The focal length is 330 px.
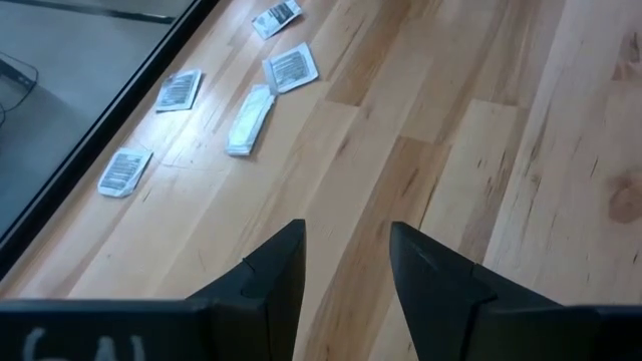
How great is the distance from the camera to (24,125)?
7.130 feet

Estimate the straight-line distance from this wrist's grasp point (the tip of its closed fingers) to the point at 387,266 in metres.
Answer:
0.126

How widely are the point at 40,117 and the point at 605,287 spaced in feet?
9.539

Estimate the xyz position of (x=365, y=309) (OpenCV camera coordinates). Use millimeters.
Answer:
(28, 84, 217)

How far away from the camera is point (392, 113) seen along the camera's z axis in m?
0.280

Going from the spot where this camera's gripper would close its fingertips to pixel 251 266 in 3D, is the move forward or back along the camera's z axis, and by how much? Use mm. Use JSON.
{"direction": "back", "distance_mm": 38}

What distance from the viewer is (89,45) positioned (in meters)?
2.426

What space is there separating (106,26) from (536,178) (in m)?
3.149

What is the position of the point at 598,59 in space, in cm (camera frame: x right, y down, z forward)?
(21.2, -9.5, 24.7)

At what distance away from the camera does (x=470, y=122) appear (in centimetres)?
25.5

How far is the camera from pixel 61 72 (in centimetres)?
236.5

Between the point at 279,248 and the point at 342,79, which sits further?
the point at 342,79

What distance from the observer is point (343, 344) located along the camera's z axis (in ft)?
0.693

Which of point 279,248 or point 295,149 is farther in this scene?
point 295,149

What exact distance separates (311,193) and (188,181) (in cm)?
13.1

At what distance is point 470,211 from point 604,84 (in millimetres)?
140

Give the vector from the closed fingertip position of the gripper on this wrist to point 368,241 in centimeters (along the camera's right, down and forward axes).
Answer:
(2.3, 2.3, 12.8)

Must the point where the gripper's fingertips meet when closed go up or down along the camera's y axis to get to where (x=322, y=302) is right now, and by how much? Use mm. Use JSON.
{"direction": "down", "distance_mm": 64}

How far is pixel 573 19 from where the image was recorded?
0.885 feet

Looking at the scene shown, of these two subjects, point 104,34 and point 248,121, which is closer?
point 248,121

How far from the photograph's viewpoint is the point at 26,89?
2391 millimetres

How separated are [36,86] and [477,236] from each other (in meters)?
3.184

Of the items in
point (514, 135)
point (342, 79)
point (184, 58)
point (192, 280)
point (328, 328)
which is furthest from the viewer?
point (184, 58)

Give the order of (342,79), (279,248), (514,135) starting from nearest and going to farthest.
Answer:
(279,248) → (514,135) → (342,79)

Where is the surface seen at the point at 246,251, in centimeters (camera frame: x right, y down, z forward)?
(-6.2, 5.5, 26.3)

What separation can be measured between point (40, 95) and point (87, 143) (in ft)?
8.810

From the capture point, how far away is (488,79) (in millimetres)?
268
